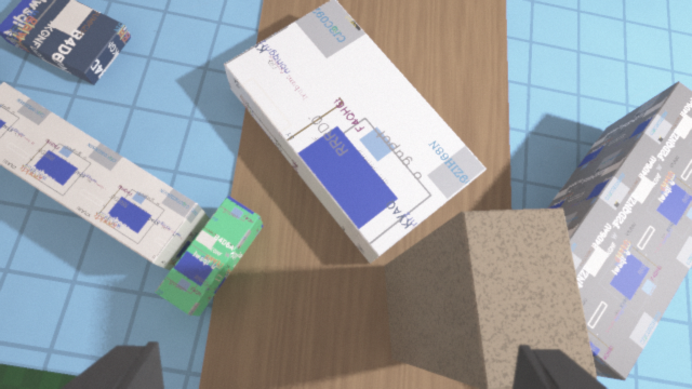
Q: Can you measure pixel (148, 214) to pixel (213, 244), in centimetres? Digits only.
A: 4.1
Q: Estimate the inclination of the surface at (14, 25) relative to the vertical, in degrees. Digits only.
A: 90
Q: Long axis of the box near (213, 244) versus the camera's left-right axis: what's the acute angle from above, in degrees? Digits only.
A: 58
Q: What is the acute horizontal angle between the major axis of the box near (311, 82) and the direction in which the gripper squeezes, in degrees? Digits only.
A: 51
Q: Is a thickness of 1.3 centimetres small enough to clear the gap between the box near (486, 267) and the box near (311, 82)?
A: No
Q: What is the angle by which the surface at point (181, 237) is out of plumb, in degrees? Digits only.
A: 0
